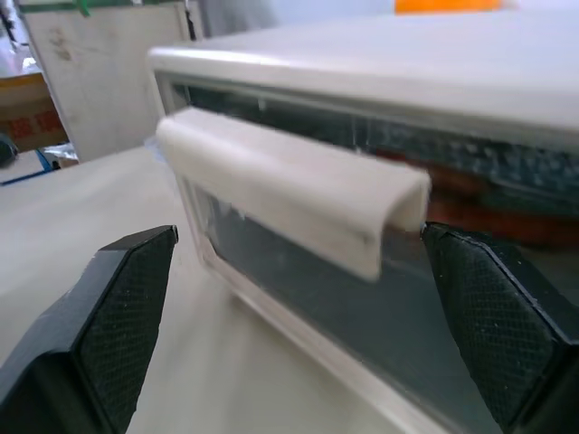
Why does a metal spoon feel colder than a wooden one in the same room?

Metal conducts heat away from your hand faster than wood does.

Looking at this photo, what's the depth of the surface at (292, 216), in centimeters?

~11.3 cm

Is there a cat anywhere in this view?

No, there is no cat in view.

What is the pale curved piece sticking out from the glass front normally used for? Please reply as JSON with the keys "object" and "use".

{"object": "handle", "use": "gripping to open and close the door"}

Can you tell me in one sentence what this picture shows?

A close-up view from between two dark gripper fingers shows a pale handle on the glass-fronted door of a white-framed appliance resting on a light surface.

How much further from the lens than the surface at (536, 112) is the surface at (167, 61), in centimeters?

~11.2 cm

Estimate how far from the lens the surface at (478, 281) is. In centimeters, please.

~7.4 cm

